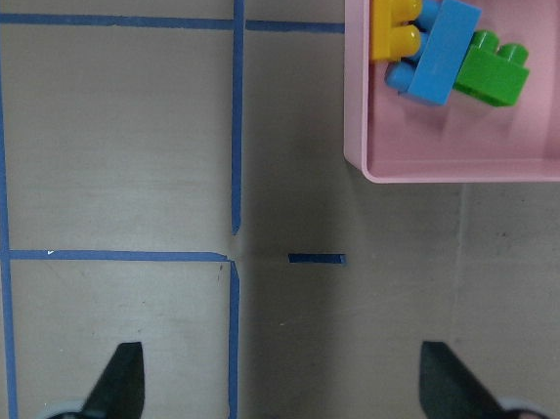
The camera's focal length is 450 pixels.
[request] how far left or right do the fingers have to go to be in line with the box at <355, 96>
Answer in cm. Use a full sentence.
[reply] The side offset from the fingertips to the box at <355, 96> works out to 8.0 centimetres right.
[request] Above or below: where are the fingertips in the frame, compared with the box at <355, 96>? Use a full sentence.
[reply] In the frame, the fingertips are below the box at <355, 96>.
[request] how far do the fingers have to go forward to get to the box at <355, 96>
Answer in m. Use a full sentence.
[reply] Ignoring sideways offset, the box at <355, 96> is ahead of the fingertips along the gripper's pointing direction by 0.262 metres.
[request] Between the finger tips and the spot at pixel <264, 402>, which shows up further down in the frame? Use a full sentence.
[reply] In the frame, the spot at pixel <264, 402> appears further down.
